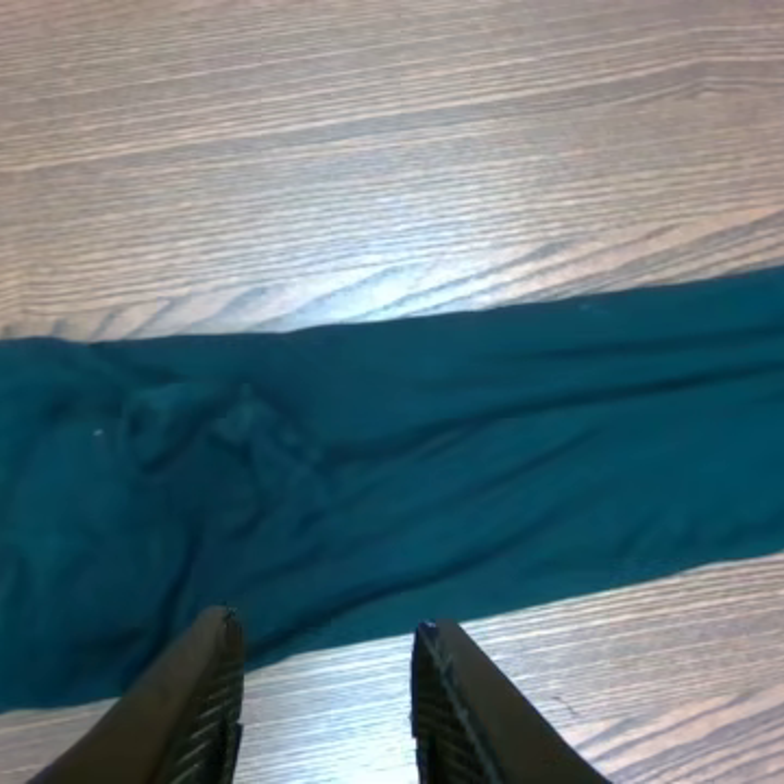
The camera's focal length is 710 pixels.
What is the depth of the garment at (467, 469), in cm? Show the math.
Real size: about 17.6 cm
Edge pixels: (450, 314), (483, 615)
Size in the image = sqrt((483 - 450)^2 + (615 - 314)^2) = 303 px
Depth = focal length * real size / size in the image = 710 * 17.6 / 303 = 41.2 cm
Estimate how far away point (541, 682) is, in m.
0.405
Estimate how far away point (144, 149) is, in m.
0.417
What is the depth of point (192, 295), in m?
0.411
